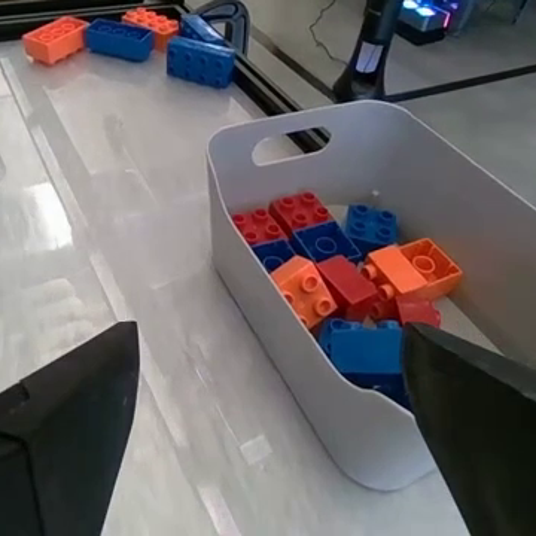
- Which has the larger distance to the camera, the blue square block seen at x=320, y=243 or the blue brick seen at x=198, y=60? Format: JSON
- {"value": "blue brick"}
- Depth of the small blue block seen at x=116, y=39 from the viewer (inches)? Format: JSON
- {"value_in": 18.9}
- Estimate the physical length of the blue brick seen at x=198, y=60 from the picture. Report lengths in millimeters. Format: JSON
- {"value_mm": 63}
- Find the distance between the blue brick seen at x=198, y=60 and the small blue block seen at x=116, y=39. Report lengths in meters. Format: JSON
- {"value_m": 0.093}
